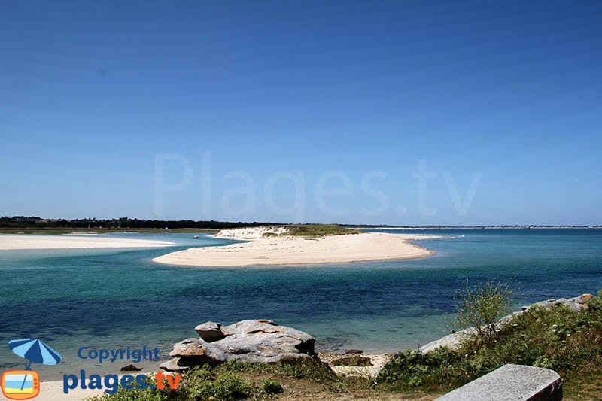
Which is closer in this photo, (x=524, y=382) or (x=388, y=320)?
(x=524, y=382)

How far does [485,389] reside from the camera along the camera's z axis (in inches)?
253

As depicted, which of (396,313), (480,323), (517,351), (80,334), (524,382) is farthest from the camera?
(396,313)

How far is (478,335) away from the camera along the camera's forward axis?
12180mm

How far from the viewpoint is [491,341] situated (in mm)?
11758

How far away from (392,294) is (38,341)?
63.8ft

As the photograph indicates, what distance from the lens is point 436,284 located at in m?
30.9

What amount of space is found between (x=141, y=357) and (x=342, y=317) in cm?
1001

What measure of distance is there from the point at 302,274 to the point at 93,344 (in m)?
22.8

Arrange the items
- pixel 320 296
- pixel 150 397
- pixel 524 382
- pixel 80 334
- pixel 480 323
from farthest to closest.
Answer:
pixel 320 296
pixel 80 334
pixel 480 323
pixel 150 397
pixel 524 382

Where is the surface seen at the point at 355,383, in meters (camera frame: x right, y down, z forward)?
(1.36, 4.57, 10.19)

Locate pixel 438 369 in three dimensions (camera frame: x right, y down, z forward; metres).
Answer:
(3.34, 4.10, 9.92)

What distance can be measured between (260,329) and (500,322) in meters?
7.78

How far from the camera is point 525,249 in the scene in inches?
2972

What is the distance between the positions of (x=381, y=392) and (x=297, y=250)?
50.6m

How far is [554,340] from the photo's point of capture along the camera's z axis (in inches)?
414

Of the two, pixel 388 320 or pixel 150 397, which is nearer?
pixel 150 397

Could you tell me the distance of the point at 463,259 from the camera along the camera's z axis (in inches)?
2148

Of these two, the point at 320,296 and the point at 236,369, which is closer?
the point at 236,369

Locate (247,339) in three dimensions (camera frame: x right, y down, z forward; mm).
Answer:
(-1611, 4168, 12203)

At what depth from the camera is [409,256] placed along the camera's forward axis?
55.4 m

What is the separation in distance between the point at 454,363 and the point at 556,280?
94.8 ft

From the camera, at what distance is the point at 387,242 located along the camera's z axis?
3142 inches
